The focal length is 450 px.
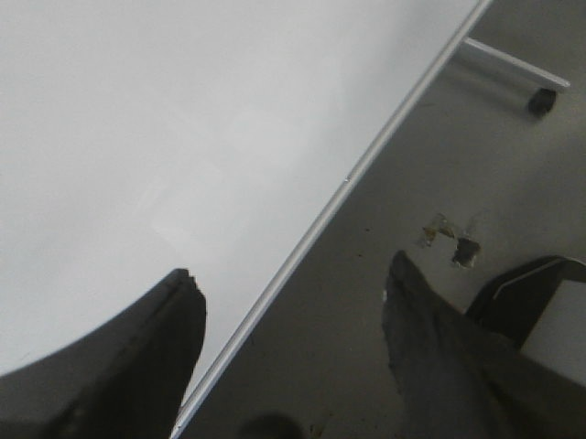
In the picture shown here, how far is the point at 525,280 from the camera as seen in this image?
2.991ft

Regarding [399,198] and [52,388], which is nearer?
[52,388]

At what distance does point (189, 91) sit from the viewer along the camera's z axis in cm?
32.9

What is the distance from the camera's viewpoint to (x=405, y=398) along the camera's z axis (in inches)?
4.19

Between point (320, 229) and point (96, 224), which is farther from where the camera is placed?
point (320, 229)

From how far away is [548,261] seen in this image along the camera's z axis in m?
0.942

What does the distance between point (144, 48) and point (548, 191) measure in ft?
3.443

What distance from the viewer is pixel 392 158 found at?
1168 mm

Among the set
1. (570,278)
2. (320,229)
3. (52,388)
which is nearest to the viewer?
(52,388)

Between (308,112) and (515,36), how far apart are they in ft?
3.493

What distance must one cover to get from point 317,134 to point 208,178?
11.5cm

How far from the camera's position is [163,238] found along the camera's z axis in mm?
350

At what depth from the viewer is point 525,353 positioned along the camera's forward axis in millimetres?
780

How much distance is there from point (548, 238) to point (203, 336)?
1103mm

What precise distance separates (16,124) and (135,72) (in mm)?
78

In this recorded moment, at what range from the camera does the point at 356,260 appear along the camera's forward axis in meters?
1.106

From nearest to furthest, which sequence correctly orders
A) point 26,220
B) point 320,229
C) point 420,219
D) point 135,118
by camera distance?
point 26,220 < point 135,118 < point 320,229 < point 420,219

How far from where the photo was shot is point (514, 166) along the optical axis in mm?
1108

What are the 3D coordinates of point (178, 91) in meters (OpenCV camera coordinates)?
(-0.083, -0.078, 0.323)

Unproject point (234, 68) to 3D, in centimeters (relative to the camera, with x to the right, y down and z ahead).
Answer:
(-4.5, -10.1, 34.6)

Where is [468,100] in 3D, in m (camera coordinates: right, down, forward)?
(0.458, -0.260, 1.184)

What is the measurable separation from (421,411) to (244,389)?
3.454ft

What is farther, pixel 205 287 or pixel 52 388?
pixel 205 287
